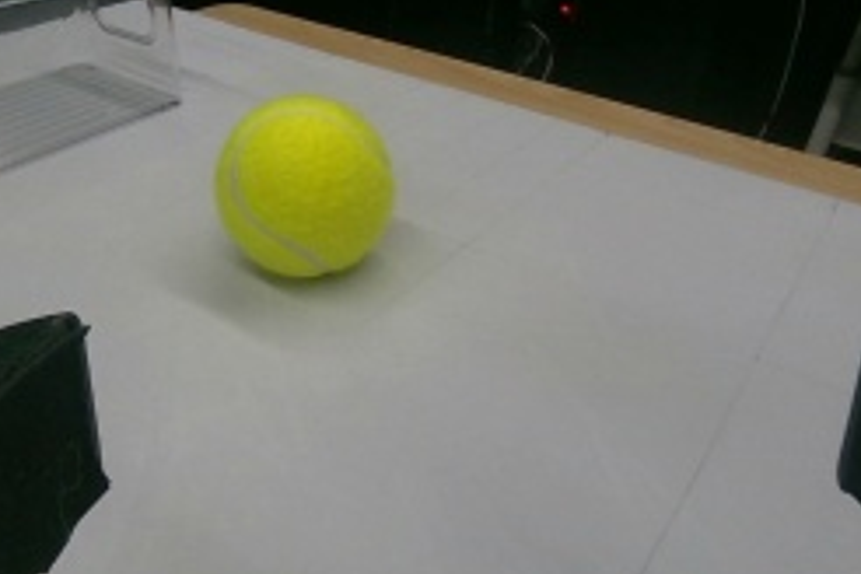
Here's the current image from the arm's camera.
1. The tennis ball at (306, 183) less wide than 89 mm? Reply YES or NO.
YES.
